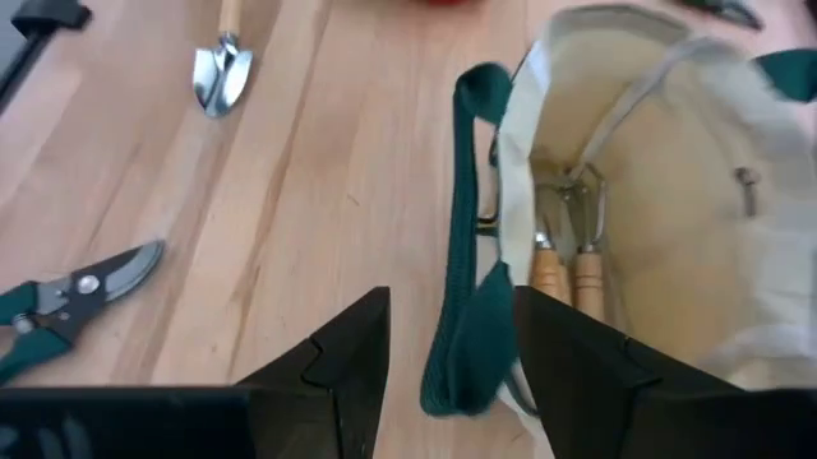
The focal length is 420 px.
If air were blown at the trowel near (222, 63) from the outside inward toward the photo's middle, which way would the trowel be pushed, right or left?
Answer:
right
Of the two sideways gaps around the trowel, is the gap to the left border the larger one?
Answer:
no
